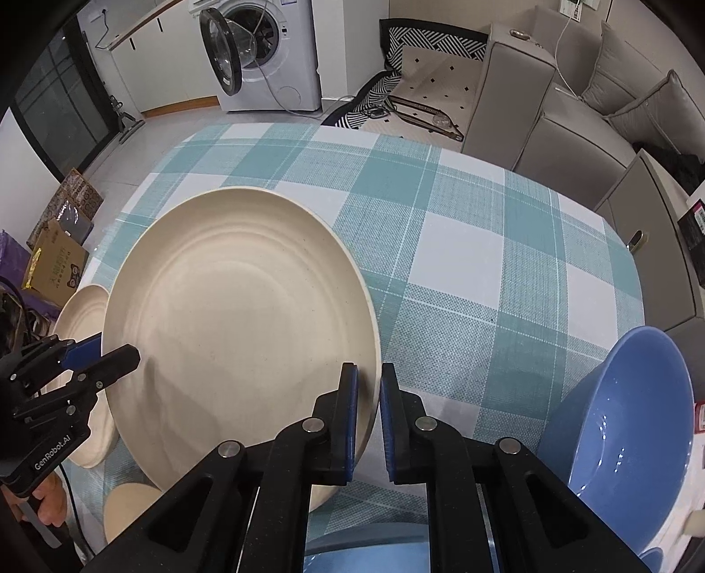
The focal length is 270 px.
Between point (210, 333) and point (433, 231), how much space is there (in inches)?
7.49

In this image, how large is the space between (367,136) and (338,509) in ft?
1.185

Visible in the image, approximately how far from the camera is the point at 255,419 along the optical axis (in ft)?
0.438

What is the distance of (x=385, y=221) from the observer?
0.233m

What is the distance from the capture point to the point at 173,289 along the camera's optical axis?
15.7 centimetres

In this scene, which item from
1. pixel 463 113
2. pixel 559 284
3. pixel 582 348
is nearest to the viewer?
pixel 582 348

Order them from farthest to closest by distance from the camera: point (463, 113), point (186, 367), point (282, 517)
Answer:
point (463, 113) > point (186, 367) > point (282, 517)

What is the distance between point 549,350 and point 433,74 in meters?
1.572

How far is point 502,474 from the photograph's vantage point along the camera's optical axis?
4.9cm

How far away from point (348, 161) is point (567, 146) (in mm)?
735

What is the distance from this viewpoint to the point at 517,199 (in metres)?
0.241

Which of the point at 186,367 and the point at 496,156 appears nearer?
the point at 186,367

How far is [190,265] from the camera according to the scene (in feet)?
0.521

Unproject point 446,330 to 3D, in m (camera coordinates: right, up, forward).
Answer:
(0.068, -0.031, 0.189)

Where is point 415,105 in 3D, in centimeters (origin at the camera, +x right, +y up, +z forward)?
(28.8, 88.6, 108.8)

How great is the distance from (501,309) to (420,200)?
4.84 inches

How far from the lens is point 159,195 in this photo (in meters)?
0.281

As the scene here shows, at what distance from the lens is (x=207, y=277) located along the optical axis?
15.7 cm

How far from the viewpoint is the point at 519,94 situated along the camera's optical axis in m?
0.502

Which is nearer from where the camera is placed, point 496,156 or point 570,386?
point 570,386

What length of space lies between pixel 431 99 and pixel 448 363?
1440mm

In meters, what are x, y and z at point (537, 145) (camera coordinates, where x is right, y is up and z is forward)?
(0.548, 0.441, 0.604)

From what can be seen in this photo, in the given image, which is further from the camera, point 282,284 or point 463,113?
point 463,113
